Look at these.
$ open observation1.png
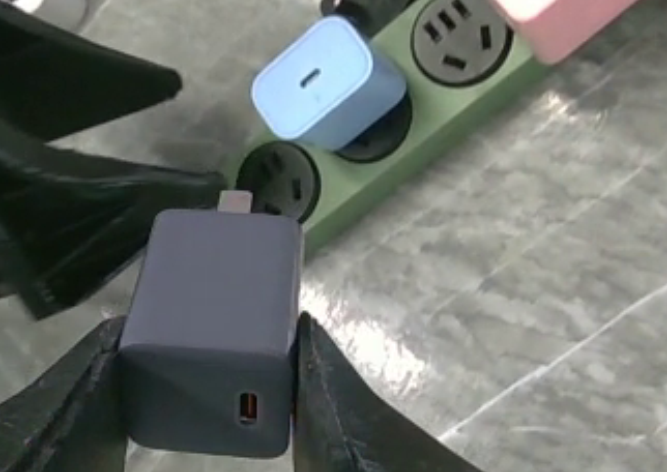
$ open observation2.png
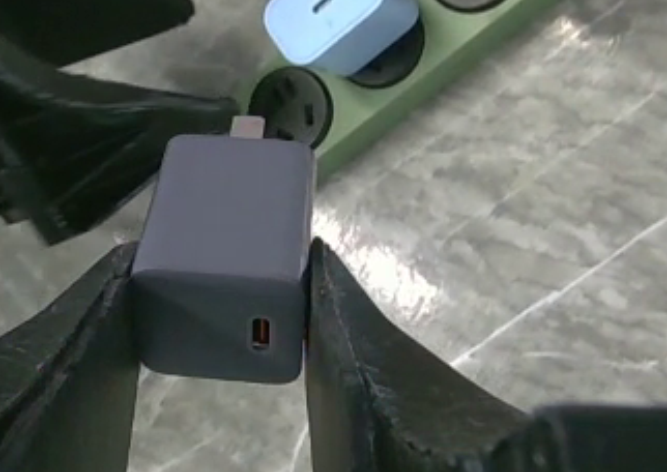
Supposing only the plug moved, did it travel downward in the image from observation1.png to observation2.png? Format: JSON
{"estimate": "no"}
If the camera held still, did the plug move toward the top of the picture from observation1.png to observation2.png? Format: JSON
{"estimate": "yes"}
